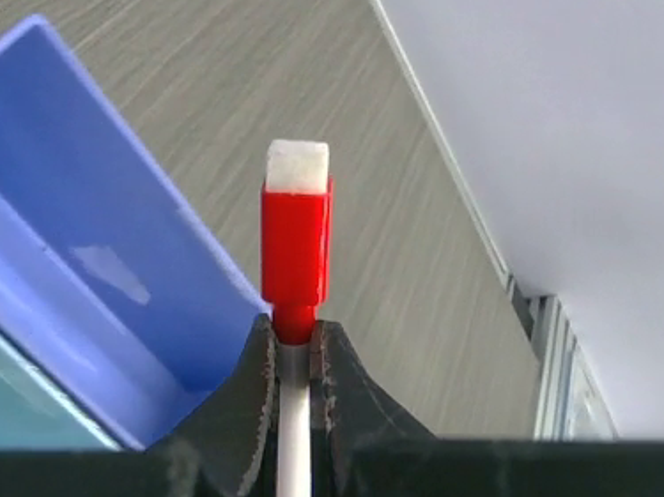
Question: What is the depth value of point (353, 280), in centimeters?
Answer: ~43.9 cm

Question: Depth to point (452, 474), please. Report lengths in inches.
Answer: ~1.3 in

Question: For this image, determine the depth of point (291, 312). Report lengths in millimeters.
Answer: ~132 mm

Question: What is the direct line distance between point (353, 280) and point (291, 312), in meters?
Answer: ~0.308 m

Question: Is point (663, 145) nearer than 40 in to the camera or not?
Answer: Yes

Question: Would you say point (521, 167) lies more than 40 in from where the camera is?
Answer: No

